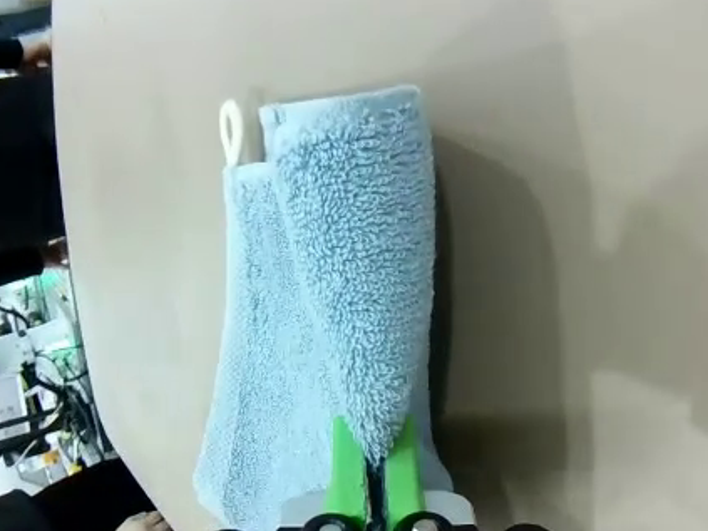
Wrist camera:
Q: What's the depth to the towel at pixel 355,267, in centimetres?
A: approx. 13.7 centimetres
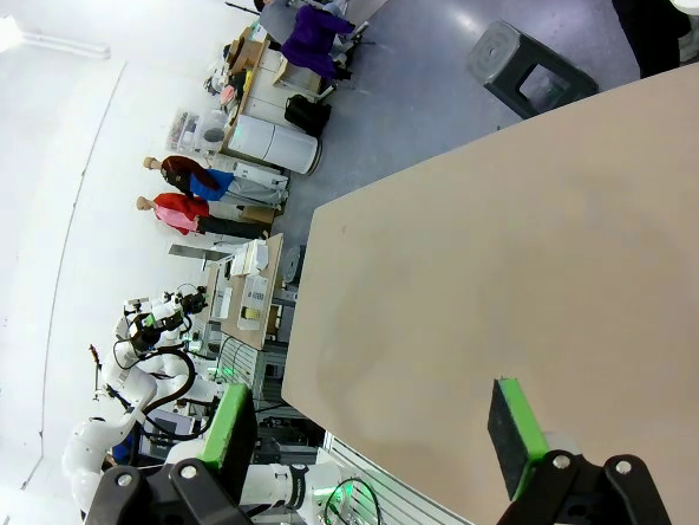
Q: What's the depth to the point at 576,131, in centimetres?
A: approx. 50.9 centimetres
